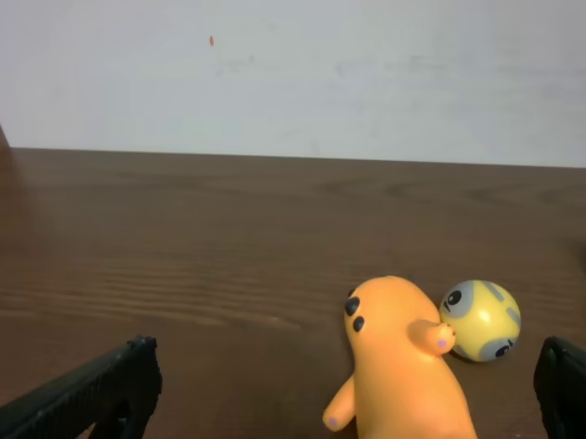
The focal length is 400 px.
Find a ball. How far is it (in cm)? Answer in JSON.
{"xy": [479, 306], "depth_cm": 27.2}
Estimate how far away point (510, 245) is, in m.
0.428
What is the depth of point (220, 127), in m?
0.600
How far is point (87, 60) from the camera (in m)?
0.551
